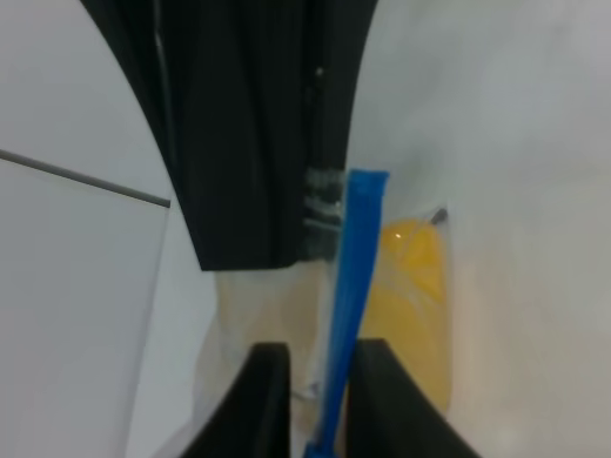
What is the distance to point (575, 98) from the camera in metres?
0.318

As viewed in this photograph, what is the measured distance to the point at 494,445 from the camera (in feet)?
1.014

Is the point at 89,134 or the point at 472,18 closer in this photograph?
the point at 472,18

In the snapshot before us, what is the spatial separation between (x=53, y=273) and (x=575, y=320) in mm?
371

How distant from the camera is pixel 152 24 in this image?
15.1 centimetres

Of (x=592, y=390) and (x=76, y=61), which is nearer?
(x=592, y=390)

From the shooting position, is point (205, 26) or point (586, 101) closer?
point (205, 26)

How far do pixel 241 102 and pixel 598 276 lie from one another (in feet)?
0.652

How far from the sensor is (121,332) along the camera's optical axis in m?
0.551

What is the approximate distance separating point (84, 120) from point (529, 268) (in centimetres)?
36.6

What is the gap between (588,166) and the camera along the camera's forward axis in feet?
0.996

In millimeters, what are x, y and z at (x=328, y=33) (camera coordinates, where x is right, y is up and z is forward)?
(5, 40, 146)

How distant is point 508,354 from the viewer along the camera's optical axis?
31.4 cm

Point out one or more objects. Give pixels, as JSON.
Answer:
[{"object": "blue zipper strip", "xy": [347, 285]}]

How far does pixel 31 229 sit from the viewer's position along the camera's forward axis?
1.682 ft

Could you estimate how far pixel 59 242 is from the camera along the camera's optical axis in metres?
0.525

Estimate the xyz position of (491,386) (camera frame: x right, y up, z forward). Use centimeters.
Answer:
(8.2, -6.9, 31.9)

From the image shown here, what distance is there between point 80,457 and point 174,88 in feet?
1.456
